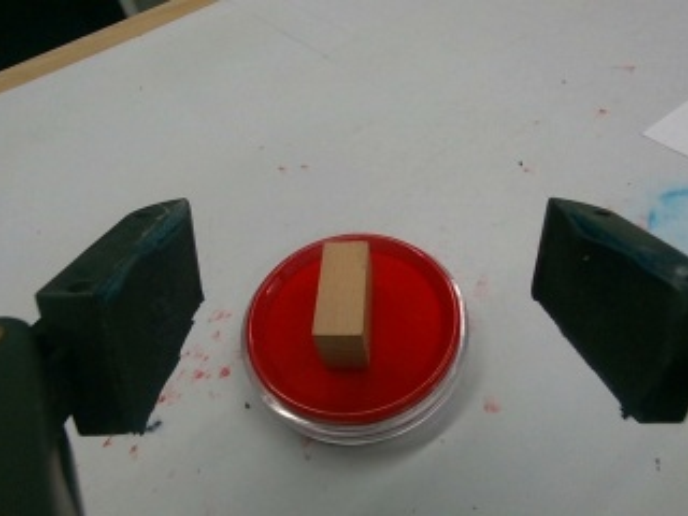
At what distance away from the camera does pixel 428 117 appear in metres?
0.254

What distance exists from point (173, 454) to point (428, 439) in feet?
0.280

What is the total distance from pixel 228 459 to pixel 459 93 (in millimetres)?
220

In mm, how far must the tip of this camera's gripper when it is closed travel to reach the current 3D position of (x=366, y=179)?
127

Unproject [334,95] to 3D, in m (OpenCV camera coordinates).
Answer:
(-0.006, -0.097, 0.280)

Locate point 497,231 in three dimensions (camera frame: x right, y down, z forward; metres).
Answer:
(0.065, -0.011, 0.198)

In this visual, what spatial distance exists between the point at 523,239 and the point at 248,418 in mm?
129

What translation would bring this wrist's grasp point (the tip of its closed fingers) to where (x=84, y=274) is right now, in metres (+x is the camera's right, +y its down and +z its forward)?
(-0.046, 0.007, -0.034)

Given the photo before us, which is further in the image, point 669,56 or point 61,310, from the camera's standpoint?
point 669,56

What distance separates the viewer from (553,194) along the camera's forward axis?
0.207m

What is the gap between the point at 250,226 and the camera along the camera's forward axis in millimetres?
220

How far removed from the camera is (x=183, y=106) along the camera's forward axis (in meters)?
0.296

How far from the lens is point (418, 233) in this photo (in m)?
0.204

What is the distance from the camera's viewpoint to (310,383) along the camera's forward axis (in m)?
0.152

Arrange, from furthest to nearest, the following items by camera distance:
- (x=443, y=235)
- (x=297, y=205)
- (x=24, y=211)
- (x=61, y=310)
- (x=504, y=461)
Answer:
1. (x=24, y=211)
2. (x=297, y=205)
3. (x=443, y=235)
4. (x=504, y=461)
5. (x=61, y=310)

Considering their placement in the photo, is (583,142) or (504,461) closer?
(504,461)

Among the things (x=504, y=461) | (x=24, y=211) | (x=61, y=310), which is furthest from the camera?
(x=24, y=211)

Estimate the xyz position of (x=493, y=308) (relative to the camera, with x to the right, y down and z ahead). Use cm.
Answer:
(5.6, 1.9, 17.6)

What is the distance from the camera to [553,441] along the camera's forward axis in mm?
144

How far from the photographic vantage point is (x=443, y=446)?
0.147 m

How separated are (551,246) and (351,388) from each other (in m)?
0.078

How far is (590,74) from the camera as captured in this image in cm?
25.8

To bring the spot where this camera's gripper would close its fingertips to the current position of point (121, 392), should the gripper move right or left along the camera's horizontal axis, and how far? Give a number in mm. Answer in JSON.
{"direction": "left", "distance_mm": 40}

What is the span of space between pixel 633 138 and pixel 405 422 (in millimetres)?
179

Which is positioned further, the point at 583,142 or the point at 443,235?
the point at 583,142

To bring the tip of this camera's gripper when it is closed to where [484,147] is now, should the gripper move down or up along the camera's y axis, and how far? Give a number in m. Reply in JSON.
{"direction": "up", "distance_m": 0.051}

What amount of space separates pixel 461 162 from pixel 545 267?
0.135m
